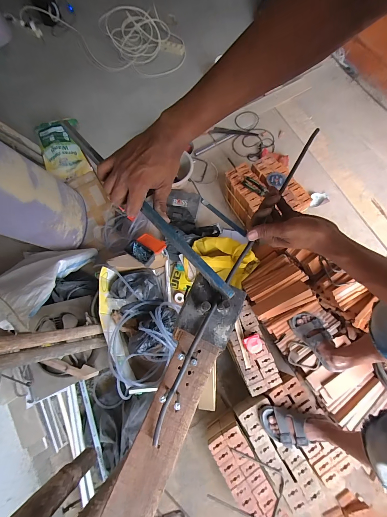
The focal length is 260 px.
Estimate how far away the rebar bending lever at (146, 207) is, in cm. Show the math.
Endpoints: (60, 121), (231, 297)
Real size ≈ 36.2 cm
Size in pixels = √((231 - 60)² + (297 - 121)²) = 245 px
Depth = focal length × real size / size in pixels = 260 × 36.2 / 245 = 38.4 cm
